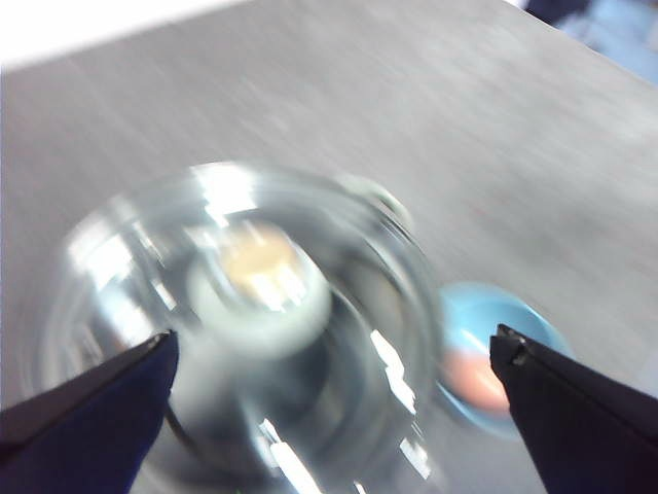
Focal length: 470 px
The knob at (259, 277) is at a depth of 23.3 centimeters.
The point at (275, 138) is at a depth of 56.8 centimeters.
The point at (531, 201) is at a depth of 55.7 centimeters.
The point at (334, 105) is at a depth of 61.8 centimeters.
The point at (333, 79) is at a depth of 65.2 centimeters.
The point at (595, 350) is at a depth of 45.1 centimeters.
